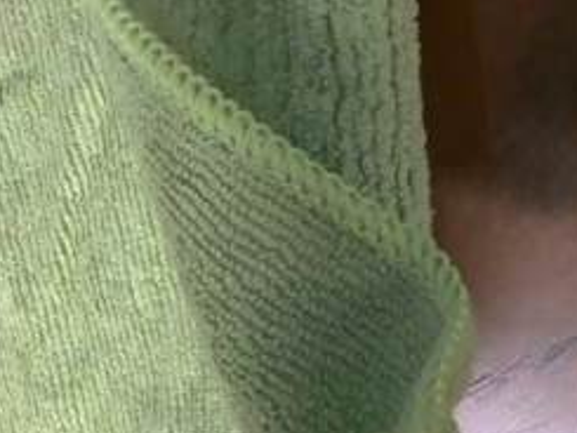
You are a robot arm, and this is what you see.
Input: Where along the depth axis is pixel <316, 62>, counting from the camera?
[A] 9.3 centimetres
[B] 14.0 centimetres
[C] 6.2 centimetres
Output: [B] 14.0 centimetres
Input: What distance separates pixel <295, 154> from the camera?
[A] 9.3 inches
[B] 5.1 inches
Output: [B] 5.1 inches
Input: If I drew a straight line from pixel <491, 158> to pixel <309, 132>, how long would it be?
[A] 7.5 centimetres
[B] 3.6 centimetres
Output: [B] 3.6 centimetres
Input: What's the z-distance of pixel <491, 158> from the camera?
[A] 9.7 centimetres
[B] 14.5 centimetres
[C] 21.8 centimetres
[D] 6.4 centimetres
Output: [B] 14.5 centimetres
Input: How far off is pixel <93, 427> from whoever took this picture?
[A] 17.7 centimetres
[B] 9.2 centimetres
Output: [A] 17.7 centimetres
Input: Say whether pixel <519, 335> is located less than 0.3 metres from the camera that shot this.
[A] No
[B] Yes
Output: [B] Yes
